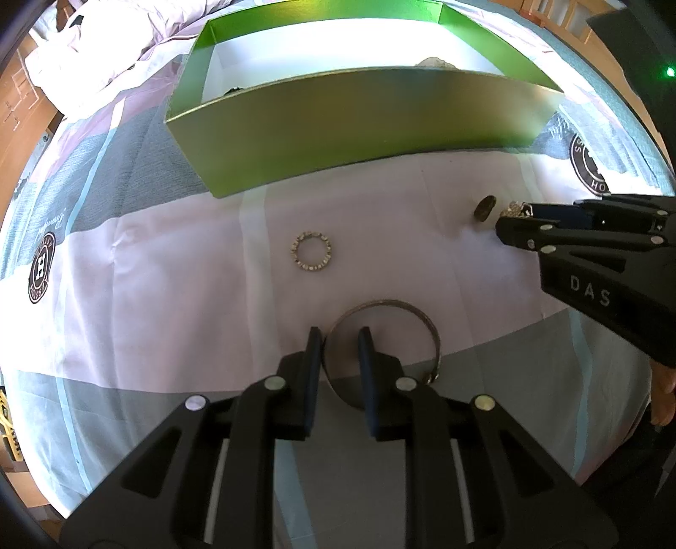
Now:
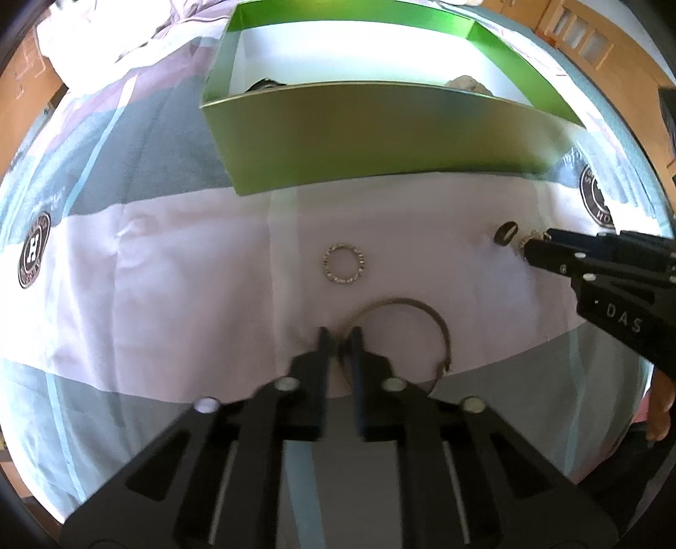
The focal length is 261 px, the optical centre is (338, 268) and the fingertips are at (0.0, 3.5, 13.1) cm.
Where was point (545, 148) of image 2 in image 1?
[525, 119]
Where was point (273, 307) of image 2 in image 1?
[247, 298]
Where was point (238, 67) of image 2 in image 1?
[212, 79]
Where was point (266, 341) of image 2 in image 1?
[242, 331]
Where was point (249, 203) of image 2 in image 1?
[223, 204]
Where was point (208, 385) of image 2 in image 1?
[192, 375]
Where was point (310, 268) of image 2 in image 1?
[280, 258]
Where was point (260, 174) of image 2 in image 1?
[232, 176]
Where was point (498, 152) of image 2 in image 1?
[473, 127]
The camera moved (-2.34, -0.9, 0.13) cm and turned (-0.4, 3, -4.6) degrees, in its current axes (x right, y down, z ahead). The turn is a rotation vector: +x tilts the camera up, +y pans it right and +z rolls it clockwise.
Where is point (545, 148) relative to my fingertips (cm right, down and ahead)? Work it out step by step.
In image 1: (525, 119)
Lens distortion: too large to triangulate
Estimated depth ≈ 14.3 cm
Right of the camera ≈ 16.8 cm
Down from the camera ≈ -9.7 cm
From the fingertips = (right, down, depth) - fingertips = (16.8, -9.7, 14.3) - (0.0, 3.5, 13.1) = (16.8, -13.2, 1.2) cm
Between the fingers? no
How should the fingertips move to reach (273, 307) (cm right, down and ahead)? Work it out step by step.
In image 1: (247, 298)
Lens distortion: too large to triangulate
Estimated depth ≈ 12.9 cm
Right of the camera = (x - centre x) × depth / focal length = (273 - 338) × 12.9 / 261 = -3.2 cm
Down from the camera = (y - centre y) × depth / focal length = (307 - 268) × 12.9 / 261 = 1.9 cm
From the fingertips = (right, down, depth) - fingertips = (-3.2, 1.9, 12.9) - (0.0, 3.5, 13.1) = (-3.2, -1.6, -0.2) cm
Between the fingers? maybe
